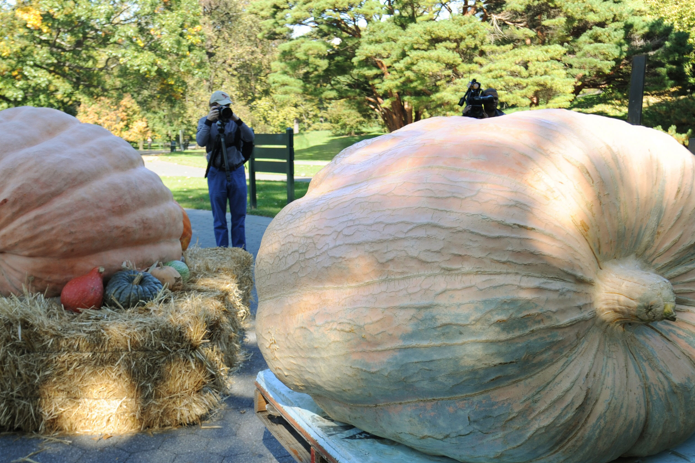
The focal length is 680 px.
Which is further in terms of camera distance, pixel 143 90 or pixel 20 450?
pixel 143 90

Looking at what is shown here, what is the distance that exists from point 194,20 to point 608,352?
559 inches

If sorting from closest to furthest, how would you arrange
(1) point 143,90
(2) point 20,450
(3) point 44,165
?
1. (2) point 20,450
2. (3) point 44,165
3. (1) point 143,90

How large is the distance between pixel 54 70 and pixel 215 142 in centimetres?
731

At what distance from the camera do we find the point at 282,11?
2630 cm

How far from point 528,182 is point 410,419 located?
732mm

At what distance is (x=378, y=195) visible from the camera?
2.01 m

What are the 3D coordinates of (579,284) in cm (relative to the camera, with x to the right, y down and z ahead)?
(61, 14, 183)

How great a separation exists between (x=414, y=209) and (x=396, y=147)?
403 mm

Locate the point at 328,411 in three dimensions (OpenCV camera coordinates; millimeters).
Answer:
(-65, 605, 2265)

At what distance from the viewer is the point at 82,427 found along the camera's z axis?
3.35m

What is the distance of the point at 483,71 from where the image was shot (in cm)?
2146

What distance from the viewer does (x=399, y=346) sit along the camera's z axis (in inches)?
71.4

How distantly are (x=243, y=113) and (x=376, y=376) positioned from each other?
1250 inches

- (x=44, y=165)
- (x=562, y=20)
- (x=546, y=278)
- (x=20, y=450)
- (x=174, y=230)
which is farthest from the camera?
(x=562, y=20)

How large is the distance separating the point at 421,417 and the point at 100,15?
12834 mm

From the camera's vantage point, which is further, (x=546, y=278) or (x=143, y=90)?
(x=143, y=90)

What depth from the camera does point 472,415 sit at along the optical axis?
1.81 meters

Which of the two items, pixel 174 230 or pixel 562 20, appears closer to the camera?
pixel 174 230

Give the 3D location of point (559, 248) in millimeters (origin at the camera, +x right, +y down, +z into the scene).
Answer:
(547, 46, 1816)

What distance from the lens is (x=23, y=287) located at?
389cm

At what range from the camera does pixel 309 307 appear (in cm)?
205

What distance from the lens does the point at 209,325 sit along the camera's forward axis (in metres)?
3.82
